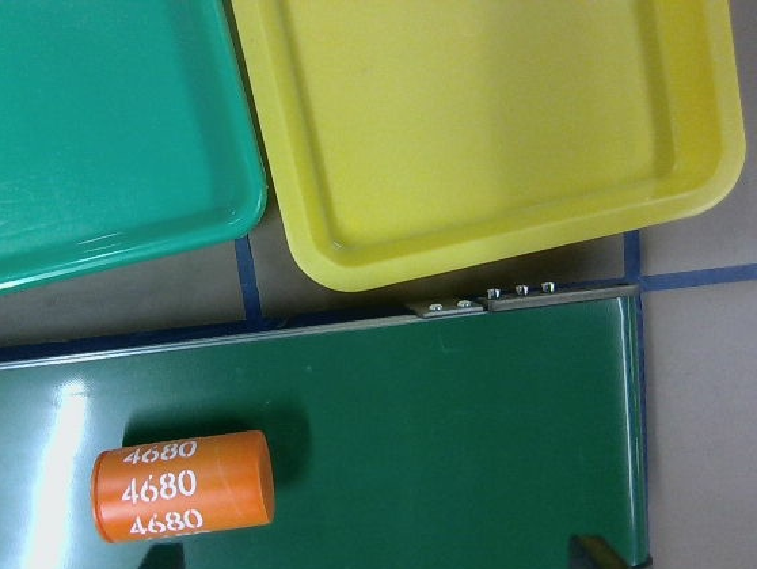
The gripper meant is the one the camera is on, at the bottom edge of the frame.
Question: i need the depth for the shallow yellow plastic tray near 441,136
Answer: 0.375 meters

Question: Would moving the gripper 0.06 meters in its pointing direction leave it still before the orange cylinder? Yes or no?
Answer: Yes

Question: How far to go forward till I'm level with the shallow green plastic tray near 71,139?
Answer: 0.227 meters

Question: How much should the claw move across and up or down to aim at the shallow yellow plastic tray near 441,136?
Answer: Right 0.056 meters; up 0.146 meters

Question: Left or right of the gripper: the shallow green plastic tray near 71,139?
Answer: Left

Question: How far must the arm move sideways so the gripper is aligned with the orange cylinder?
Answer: Left 0.082 meters

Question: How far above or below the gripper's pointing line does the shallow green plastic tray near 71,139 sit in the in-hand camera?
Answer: Up 0.143 meters

